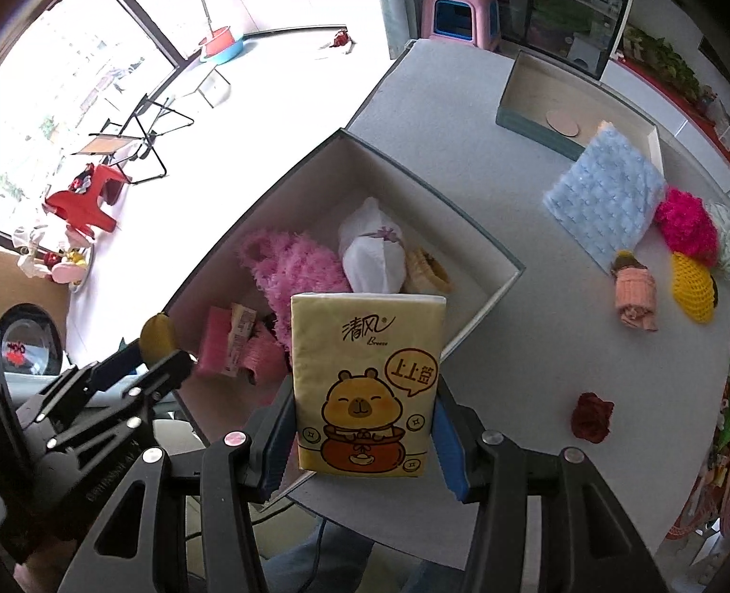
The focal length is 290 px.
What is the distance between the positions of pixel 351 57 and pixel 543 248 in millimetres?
1567

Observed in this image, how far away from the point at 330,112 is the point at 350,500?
4.503ft

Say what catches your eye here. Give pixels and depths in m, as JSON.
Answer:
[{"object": "dark red rose", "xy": [592, 417], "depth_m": 0.202}, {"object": "desk", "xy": [513, 317], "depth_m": 0.266}, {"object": "yellow tissue pack", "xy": [368, 388], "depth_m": 0.095}]

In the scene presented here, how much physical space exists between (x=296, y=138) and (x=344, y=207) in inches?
42.01

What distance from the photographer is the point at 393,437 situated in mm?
96

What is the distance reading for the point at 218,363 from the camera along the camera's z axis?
0.819 ft

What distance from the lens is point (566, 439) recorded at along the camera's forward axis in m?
0.224

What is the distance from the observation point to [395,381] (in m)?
0.095

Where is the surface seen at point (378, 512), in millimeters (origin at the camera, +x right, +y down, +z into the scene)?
(14, 223, 242)

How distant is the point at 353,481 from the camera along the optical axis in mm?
255

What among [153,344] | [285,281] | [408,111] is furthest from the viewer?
[408,111]

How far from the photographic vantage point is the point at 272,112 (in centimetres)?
118.4

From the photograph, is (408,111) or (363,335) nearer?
(363,335)

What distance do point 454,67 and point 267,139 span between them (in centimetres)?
105.0

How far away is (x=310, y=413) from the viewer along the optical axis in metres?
0.097

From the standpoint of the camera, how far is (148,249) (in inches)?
43.19

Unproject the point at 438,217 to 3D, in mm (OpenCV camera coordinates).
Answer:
(62, -66, 233)

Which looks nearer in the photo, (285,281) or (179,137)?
(285,281)
